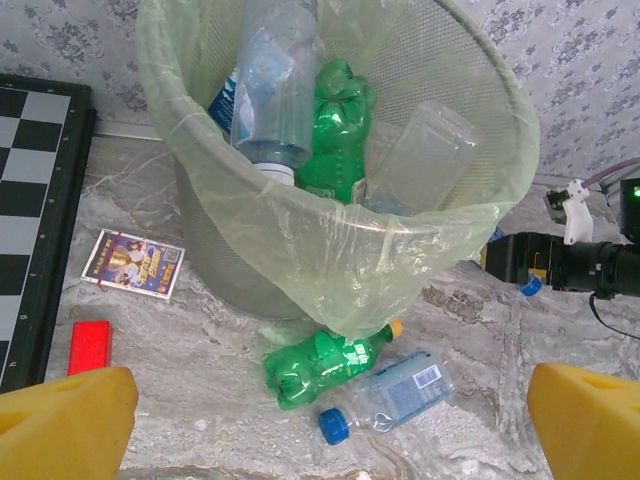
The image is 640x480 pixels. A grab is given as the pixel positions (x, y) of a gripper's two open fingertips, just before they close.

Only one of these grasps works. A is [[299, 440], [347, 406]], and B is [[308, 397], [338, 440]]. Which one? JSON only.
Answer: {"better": "A", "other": "blocked"}

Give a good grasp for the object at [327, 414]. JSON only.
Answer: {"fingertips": [[322, 402], [334, 451]]}

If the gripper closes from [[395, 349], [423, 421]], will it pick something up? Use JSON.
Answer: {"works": true}

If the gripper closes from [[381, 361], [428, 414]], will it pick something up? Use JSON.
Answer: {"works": true}

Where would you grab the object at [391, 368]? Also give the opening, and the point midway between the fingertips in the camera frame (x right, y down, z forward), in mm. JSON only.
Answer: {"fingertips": [[384, 356], [416, 424]], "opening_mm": 77, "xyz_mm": [84, 165, 434]}

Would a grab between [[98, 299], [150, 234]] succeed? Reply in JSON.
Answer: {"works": true}

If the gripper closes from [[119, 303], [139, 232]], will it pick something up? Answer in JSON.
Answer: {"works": true}

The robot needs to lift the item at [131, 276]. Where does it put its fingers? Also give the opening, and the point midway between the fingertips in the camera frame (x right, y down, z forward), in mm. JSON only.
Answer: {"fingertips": [[123, 302], [149, 235]], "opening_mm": 81, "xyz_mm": [-204, 30, 425]}

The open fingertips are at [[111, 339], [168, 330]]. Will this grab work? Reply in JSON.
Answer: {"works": false, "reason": "finger_hits_object"}

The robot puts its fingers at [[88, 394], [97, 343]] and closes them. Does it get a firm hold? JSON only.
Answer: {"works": false, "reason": "finger_hits_object"}

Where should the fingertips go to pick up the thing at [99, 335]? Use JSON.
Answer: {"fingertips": [[62, 351], [124, 346]]}

